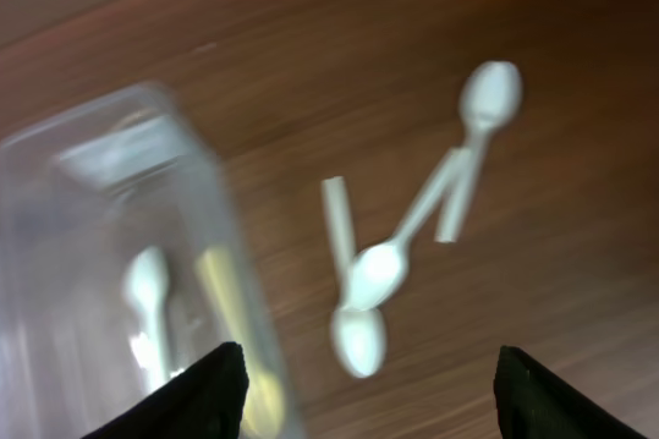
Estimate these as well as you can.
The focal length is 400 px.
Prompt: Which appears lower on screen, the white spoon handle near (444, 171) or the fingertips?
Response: The fingertips.

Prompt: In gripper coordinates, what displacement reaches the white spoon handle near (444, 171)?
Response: 0.064 m to the right; 0.037 m down; 0.264 m forward.

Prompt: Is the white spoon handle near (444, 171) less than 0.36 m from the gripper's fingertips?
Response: Yes.

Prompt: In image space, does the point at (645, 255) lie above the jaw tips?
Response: Yes.

